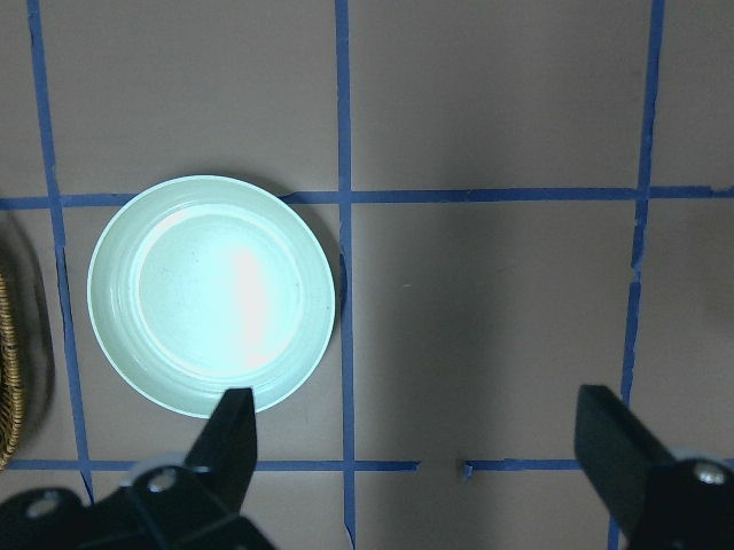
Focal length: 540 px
Input: In this picture, how far from the camera is point (547,518)?
Output: 48.2 cm.
Input: How far is point (397,313) from where the picture was taken?
Output: 44.8 cm.
Input: Estimate the camera's range to point (202,374).
Output: 45.3 cm.
Input: What is the true 3D distance from point (547,518) to point (104,174)?
Output: 48.1 cm.
Input: Can you measure point (184,170) to point (32,449)?
Output: 29.0 cm.
Input: what depth is point (104,174) at
Output: 43.1 cm.
Input: Estimate the camera's range to point (1,303).
Output: 41.7 cm.
Input: How far away does point (184,170) sit from the point where this was shot?
Output: 43.0 cm.
